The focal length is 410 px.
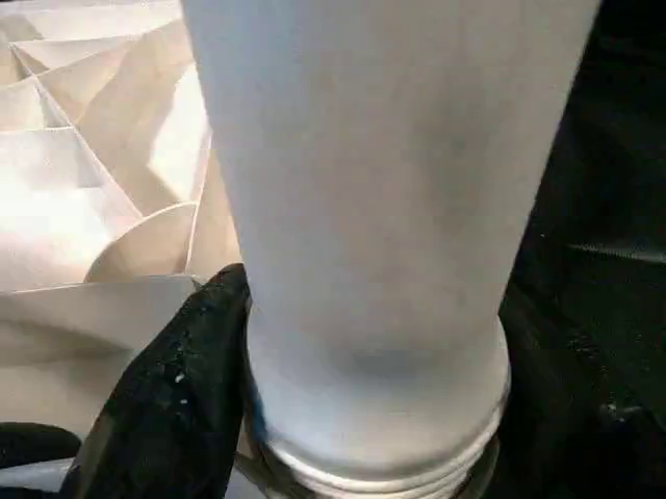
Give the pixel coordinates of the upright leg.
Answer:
(374,188)

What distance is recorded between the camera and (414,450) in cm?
7.0

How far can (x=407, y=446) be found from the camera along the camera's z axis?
7.0 centimetres

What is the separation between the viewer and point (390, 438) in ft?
0.228
